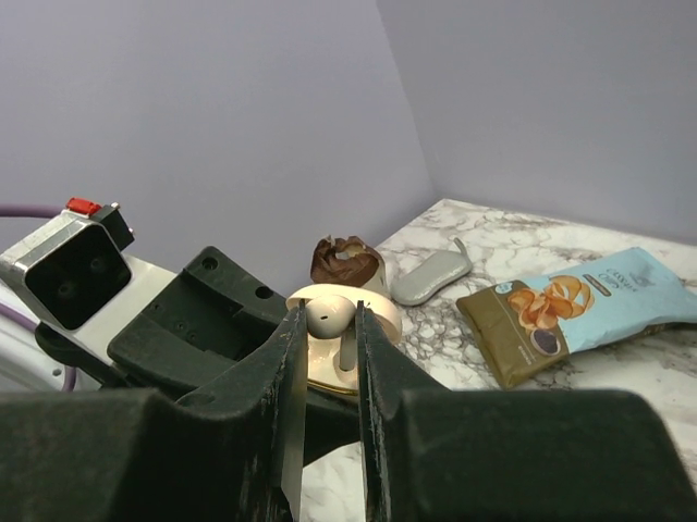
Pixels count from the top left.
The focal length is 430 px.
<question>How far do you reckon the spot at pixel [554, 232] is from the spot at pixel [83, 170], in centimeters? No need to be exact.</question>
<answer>79 cm.</answer>
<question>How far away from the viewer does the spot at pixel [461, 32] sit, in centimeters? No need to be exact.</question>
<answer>74 cm.</answer>
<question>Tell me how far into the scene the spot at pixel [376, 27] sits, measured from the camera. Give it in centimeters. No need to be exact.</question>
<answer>86 cm.</answer>
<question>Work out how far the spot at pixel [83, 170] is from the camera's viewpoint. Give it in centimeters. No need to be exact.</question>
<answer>64 cm.</answer>
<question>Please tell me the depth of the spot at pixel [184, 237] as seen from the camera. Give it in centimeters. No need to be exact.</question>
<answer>75 cm.</answer>
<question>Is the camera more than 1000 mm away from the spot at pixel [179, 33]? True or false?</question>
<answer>False.</answer>
